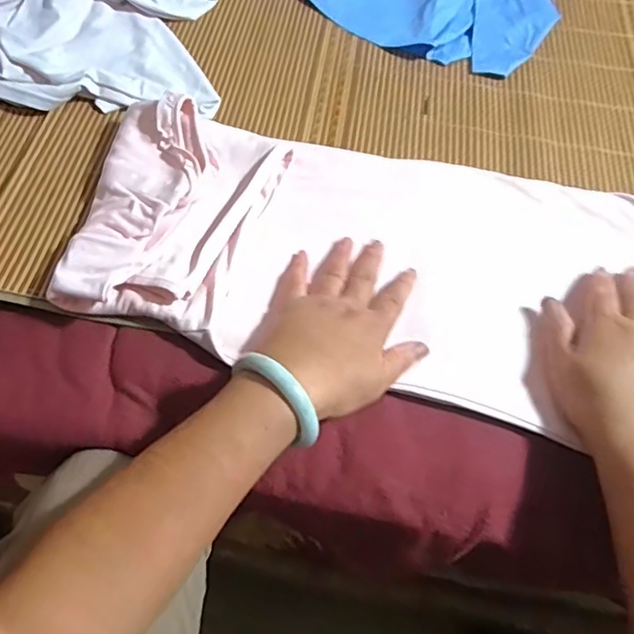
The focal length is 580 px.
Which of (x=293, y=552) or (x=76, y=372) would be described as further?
(x=293, y=552)

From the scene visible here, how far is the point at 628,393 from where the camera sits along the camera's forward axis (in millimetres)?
443

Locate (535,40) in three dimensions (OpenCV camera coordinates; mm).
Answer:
(247, -318, 679)

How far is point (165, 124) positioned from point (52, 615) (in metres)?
0.39

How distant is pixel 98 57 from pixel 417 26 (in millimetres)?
371

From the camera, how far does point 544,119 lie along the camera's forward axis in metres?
0.65

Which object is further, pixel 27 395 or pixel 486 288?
pixel 486 288

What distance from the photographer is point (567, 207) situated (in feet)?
1.86

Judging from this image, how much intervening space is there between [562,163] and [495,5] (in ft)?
0.74

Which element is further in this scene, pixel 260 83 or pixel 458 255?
pixel 260 83

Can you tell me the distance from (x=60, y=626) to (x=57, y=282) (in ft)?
0.77

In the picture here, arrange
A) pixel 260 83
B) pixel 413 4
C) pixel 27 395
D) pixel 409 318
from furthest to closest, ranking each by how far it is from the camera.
pixel 413 4
pixel 260 83
pixel 409 318
pixel 27 395

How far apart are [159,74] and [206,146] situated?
14.5 centimetres

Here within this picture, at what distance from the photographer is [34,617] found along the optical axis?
31.3 cm

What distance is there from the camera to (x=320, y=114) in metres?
0.60

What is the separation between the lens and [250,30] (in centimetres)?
66.0

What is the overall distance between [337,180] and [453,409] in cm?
22.9

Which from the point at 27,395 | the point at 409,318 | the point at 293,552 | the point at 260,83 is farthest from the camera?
the point at 260,83

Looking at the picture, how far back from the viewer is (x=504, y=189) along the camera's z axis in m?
0.57

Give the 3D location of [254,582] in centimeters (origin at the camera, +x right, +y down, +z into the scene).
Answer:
(-8.1, 31.9, 74.5)

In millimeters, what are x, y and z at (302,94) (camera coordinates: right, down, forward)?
(-16, -243, 617)

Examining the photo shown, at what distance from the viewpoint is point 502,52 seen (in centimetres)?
67.7

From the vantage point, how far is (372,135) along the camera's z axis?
0.61 metres
